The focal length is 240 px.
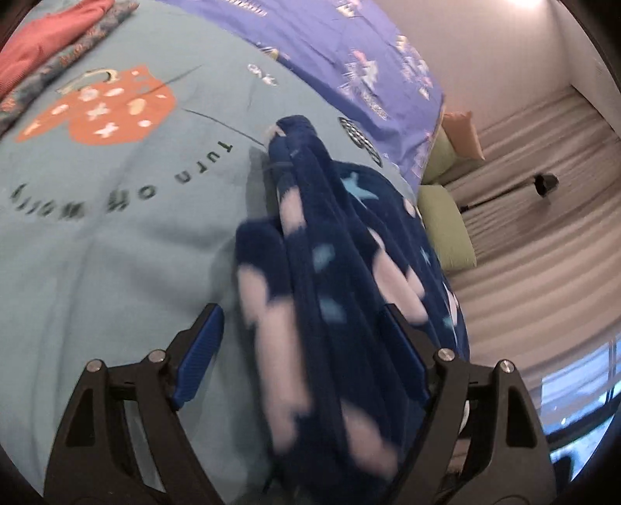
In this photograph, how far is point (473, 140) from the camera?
3.487 feet

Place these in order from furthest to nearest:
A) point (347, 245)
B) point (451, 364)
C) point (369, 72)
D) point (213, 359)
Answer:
point (369, 72) → point (347, 245) → point (213, 359) → point (451, 364)

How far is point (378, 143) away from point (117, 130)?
861mm

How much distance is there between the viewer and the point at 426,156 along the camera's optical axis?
3.432 feet

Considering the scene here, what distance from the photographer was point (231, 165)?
0.472 ft

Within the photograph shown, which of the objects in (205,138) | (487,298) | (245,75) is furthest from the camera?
(487,298)

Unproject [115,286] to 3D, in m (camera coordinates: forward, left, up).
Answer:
(0.076, 0.077, -0.017)

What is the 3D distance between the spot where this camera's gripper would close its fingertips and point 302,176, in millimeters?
78

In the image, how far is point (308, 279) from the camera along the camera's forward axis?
0.10 meters

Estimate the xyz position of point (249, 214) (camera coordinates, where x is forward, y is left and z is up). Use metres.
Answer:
(0.137, 0.031, 0.018)

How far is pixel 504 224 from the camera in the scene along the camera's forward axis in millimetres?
1008

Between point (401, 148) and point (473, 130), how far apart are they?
66.5 centimetres

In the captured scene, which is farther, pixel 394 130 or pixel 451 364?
pixel 394 130

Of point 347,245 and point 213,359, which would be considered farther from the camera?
point 347,245

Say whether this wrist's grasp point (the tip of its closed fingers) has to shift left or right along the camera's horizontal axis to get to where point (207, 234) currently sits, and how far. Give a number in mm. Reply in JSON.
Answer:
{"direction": "left", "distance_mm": 47}

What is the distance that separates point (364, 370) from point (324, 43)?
2.798 ft

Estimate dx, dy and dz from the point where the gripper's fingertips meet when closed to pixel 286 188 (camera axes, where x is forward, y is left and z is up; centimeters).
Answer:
(0.5, 0.9, 6.8)

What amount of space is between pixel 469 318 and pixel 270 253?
1413 millimetres

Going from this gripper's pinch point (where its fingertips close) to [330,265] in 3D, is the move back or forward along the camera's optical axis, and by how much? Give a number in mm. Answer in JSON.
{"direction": "back", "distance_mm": 25}

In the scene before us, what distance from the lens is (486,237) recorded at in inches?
42.86

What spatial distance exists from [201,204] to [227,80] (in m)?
0.15

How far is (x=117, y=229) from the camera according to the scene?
84mm

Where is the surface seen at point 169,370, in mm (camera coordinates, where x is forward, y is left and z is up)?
(61, 43, -40)

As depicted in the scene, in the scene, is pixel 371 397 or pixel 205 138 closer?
pixel 371 397

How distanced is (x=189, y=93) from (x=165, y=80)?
0.096ft

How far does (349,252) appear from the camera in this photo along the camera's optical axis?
110 mm

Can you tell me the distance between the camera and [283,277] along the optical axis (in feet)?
0.34
